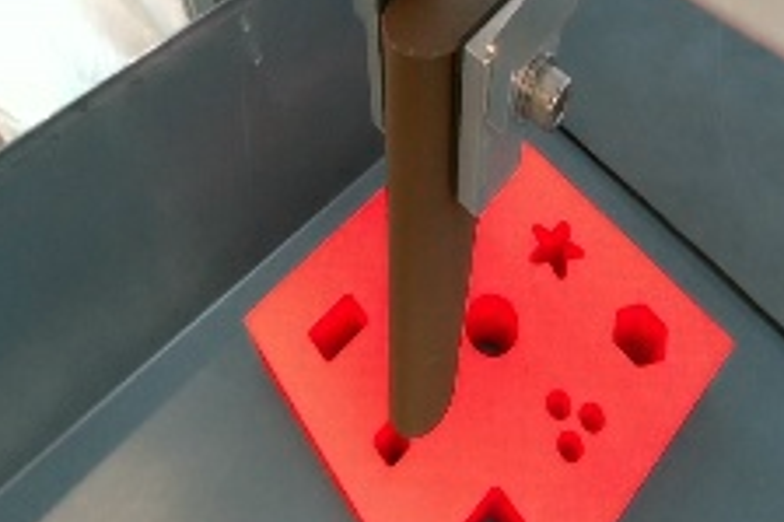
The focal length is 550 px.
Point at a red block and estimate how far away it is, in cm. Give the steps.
Position in the image: (579, 359)
Edges: (359, 517), (631, 245)
Size in the image = √((631 − 359)² + (517 − 245)²) = 385 px
Actual size ≈ 22.8 cm
Distance = focal length × actual size / size in the image = 550 × 22.8 / 385 = 32.6 cm
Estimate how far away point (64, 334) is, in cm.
36.7
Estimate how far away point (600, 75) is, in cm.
47.3
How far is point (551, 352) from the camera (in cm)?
35.0
